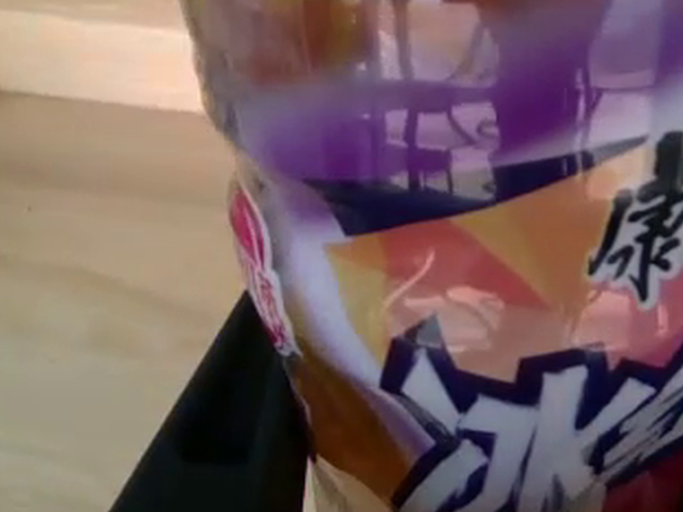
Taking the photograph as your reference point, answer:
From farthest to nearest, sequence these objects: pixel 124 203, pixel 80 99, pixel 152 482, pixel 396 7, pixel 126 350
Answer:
pixel 80 99 > pixel 124 203 > pixel 126 350 > pixel 152 482 > pixel 396 7

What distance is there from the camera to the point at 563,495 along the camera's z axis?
0.245 ft

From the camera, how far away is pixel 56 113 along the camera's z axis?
0.659 m

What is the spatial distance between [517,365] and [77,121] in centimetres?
63.9

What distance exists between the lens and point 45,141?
621mm

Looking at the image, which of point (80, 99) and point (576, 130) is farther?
point (80, 99)

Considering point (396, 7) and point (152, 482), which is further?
point (152, 482)

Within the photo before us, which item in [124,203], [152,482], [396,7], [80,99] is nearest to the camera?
[396,7]

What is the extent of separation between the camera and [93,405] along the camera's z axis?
383 mm

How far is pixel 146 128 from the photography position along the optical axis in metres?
0.628

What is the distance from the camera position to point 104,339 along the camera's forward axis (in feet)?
1.382

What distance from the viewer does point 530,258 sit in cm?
6.1

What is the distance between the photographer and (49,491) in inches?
13.61

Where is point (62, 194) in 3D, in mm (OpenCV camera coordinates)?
(-201, -44, 552)

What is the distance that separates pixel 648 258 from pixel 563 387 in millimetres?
15

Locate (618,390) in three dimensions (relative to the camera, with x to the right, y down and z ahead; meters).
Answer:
(0.027, 0.013, 0.067)

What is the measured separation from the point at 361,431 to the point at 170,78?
596 millimetres

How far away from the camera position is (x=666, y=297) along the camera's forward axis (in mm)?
63

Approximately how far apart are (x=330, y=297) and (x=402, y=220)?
1.2 centimetres

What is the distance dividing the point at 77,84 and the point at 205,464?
0.649 m

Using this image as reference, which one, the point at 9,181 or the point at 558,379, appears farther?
the point at 9,181

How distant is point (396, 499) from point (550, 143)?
4.6 cm

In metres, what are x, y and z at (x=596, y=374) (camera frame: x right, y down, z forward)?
(0.024, 0.011, 0.066)
